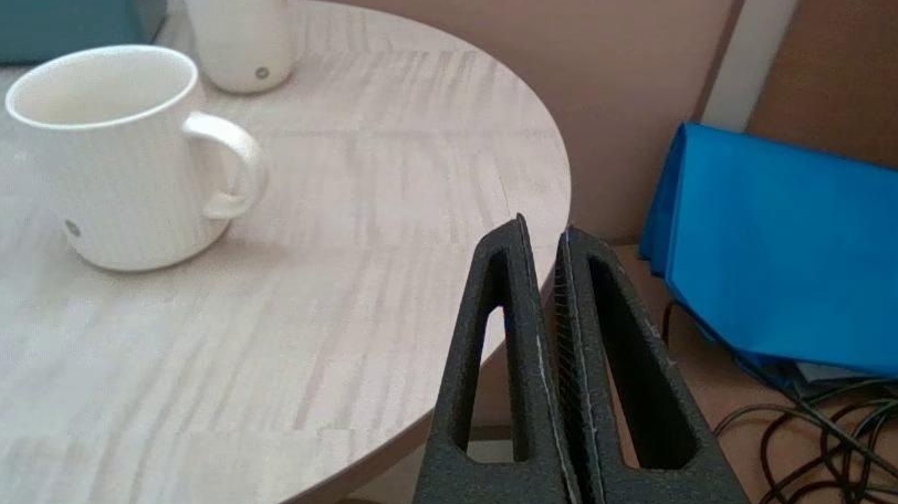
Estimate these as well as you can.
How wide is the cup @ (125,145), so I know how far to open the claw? approximately 93 millimetres
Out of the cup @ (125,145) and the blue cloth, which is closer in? the cup
